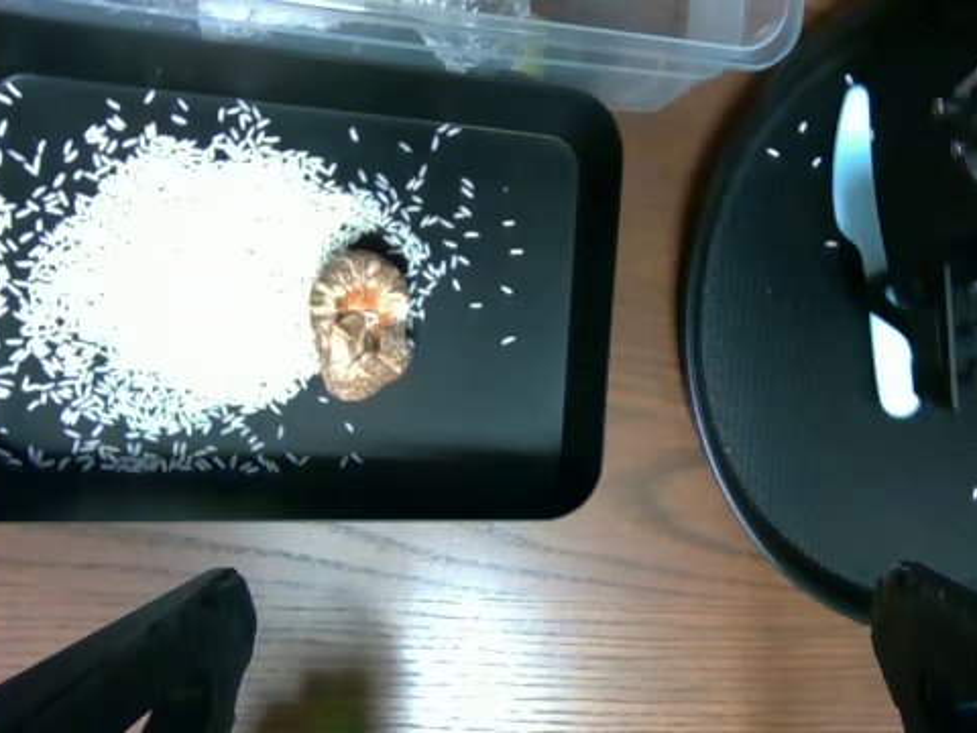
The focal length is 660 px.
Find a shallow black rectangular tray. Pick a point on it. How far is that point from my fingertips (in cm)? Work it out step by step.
Where the fingertips would meet: pixel (559, 601), depth ≈ 9.5 cm
Shallow black rectangular tray: pixel (481, 434), depth ≈ 32.3 cm
Ahead = object depth - fingertip depth = 32.3 - 9.5 = 22.8 cm
Right of the fingertips ≈ -4.0 cm
Down from the fingertips ≈ -0.1 cm
Distance = sqrt(ahead^2 + right^2 + down^2) = sqrt(22.8^2 + (-4.0)^2 + (-0.1)^2) = 23.1 cm
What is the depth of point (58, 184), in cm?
27.3
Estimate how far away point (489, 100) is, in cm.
29.2
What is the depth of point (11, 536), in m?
0.283
